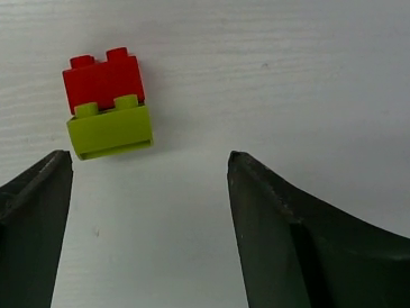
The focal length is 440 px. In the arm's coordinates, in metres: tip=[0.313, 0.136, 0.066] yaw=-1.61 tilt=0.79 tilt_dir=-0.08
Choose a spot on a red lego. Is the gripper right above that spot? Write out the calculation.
Red lego: at (103, 82)
Where the gripper would land: (146, 147)
Error right in the image ≈ -0.017 m
Error up in the image ≈ 0.025 m
Image right, in the arm's axes = (cos(yaw), sin(yaw)) = (cos(-1.61), sin(-1.61)) = (-0.039, -0.999)
Image up, in the arm's axes = (-sin(yaw), cos(yaw)) = (0.999, -0.039)
Move = error right * image right + error up * image up = -0.017 * (-0.039, -0.999) + 0.025 * (0.999, -0.039) = (0.026, 0.016) m
New position = tip + move = (0.313, 0.136) + (0.026, 0.016) = (0.339, 0.152) m
Length of the move = sqrt(0.026^2 + 0.016^2) = 0.031 m
Lined up (within 0.02 m)? 0.031 >= 0.02, so no
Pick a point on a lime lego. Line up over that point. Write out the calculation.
Lime lego: at (112, 128)
Where the gripper would land: (146, 147)
Error right in the image ≈ -0.013 m
Error up in the image ≈ 0.007 m
Image right, in the arm's axes = (cos(yaw), sin(yaw)) = (cos(-1.61), sin(-1.61)) = (-0.039, -0.999)
Image up, in the arm's axes = (-sin(yaw), cos(yaw)) = (0.999, -0.039)
Move = error right * image right + error up * image up = -0.013 * (-0.039, -0.999) + 0.007 * (0.999, -0.039) = (0.007, 0.013) m
New position = tip + move = (0.313, 0.136) + (0.007, 0.013) = (0.320, 0.149) m
Length of the move = sqrt(0.007^2 + 0.013^2) = 0.015 m
Lined up already (within 0.02 m)? 0.015 < 0.02, so yes
